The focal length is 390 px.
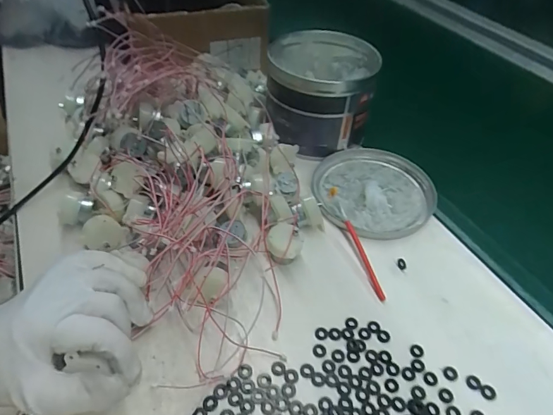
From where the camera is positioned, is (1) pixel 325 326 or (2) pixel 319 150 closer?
(1) pixel 325 326

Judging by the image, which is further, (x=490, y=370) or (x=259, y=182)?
(x=259, y=182)

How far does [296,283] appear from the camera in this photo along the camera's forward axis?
352 millimetres

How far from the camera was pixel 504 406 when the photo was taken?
28.1 cm

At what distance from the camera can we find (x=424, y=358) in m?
0.303

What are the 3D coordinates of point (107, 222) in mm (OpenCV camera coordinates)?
(-152, 13, 350)

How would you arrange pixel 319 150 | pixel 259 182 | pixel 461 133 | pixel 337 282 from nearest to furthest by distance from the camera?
pixel 337 282
pixel 259 182
pixel 319 150
pixel 461 133

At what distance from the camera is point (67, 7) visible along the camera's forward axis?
579 mm

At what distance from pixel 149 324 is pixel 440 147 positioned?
1007 millimetres

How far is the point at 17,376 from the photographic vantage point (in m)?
0.240

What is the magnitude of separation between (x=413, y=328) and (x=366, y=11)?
0.584 metres

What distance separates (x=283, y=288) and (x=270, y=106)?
8.53 inches

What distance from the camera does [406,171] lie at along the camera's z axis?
0.456 meters

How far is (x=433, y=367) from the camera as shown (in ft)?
0.981

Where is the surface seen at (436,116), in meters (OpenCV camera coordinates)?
(0.436, -0.249, 1.065)

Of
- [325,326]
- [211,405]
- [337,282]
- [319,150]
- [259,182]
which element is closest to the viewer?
[211,405]

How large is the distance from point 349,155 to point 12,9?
0.585 m

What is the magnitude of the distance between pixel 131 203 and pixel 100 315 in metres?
0.126

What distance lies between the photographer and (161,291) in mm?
330

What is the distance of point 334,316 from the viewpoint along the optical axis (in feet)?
1.060

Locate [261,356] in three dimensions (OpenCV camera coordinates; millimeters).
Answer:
(-12, 114, 298)

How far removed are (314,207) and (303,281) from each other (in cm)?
7.5
